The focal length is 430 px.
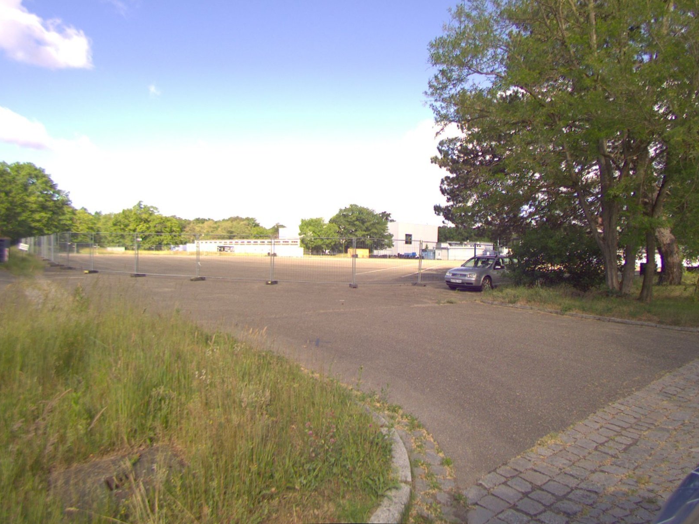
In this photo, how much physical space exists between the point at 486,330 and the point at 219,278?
1462 cm

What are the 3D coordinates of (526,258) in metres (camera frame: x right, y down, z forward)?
(6.31, -0.13, 15.31)

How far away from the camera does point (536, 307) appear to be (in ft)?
40.2

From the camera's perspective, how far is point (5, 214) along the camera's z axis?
199ft

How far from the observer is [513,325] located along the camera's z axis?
9.01 meters

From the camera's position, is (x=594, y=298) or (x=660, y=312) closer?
(x=660, y=312)

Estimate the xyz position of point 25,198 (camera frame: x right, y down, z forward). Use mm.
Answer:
(-56171, -10550, 76076)

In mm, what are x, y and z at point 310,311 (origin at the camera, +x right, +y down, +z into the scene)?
(-933, 1149, 10498)

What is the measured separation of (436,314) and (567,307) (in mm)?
3925

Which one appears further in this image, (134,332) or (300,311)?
(300,311)

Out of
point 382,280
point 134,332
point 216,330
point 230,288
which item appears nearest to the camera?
point 134,332

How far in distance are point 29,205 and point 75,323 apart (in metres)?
91.2

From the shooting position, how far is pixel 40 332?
14.0 ft

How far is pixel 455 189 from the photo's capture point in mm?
21181

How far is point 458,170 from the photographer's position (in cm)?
2168

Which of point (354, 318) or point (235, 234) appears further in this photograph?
point (235, 234)

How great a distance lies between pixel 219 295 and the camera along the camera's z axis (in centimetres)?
1348

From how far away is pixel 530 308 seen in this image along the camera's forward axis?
40.6 ft

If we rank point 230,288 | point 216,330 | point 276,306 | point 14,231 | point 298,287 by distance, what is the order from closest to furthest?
point 216,330 < point 276,306 < point 230,288 < point 298,287 < point 14,231

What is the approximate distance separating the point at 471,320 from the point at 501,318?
98 centimetres

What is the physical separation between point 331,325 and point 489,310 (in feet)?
16.5

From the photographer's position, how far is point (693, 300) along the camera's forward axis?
43.1ft

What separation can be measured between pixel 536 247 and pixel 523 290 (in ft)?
5.71
